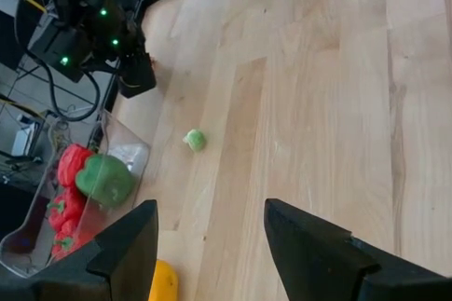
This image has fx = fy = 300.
Measured left/right from the fingertips, the yellow-orange fruit near (159, 291) sits 3 centimeters to the left.
The fingertips would draw even with the yellow-orange fruit near (159, 291) after a forward move of 16 centimeters.
To bring the jaws onto the yellow-orange fruit near (159, 291) vertically in the wrist view, the gripper should travel 18 centimeters down.
